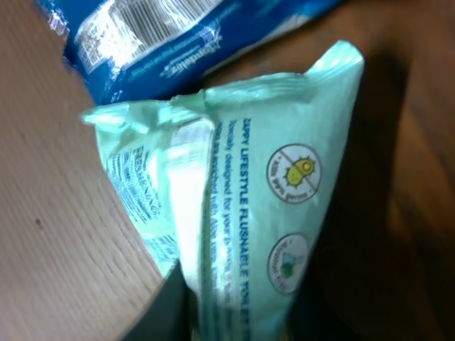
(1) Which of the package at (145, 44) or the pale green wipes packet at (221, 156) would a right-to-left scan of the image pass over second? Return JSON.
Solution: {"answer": "the package"}
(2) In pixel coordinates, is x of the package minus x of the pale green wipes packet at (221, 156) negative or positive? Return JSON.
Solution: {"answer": "negative"}
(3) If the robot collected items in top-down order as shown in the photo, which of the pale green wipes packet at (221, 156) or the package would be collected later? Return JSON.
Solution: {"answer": "the pale green wipes packet"}
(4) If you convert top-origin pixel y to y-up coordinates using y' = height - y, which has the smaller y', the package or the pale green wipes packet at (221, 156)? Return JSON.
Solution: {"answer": "the pale green wipes packet"}
